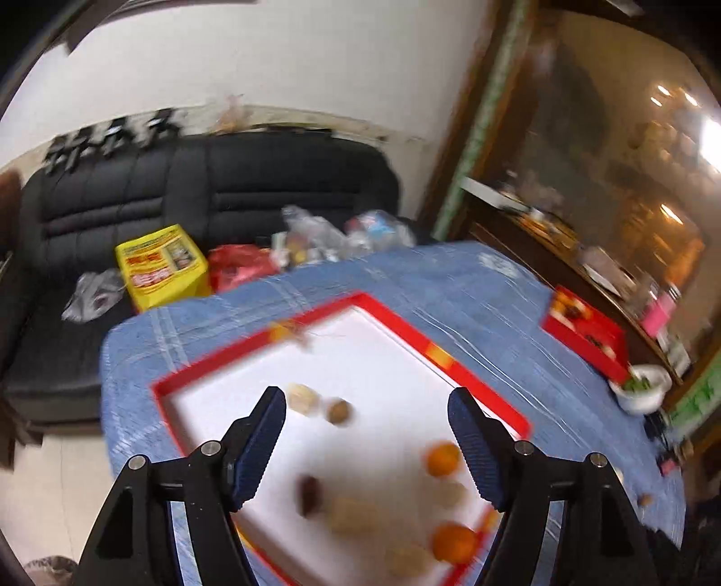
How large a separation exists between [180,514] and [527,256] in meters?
1.119

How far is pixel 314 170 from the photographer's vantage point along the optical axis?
1027mm

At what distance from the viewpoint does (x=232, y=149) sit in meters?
0.824

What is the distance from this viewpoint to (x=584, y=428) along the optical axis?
294 mm

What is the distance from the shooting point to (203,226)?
86.1 cm

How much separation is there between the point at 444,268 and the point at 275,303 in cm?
34.7

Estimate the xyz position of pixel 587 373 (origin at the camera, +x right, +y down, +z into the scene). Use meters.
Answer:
(0.442, 0.104, 0.405)

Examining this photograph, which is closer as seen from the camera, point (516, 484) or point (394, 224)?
point (516, 484)

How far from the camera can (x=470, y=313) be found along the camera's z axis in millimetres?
430

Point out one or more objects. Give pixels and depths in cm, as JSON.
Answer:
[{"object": "red-rimmed tray", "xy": [253, 361], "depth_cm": 24.5}, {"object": "brown nut", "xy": [339, 411], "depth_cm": 21.4}, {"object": "dark date", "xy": [310, 489], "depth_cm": 16.6}, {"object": "pale chunk", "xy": [301, 398], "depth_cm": 21.3}]

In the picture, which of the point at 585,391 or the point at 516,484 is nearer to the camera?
the point at 516,484

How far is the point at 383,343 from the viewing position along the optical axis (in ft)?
1.044

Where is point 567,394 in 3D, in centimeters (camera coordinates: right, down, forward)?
(32.6, 11.8, 34.0)

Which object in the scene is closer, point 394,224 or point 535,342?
point 535,342

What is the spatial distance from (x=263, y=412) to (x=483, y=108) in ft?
5.153

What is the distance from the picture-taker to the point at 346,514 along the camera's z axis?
0.149 m

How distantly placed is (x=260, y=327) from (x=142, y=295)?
19.53 inches

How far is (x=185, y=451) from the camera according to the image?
16.0cm
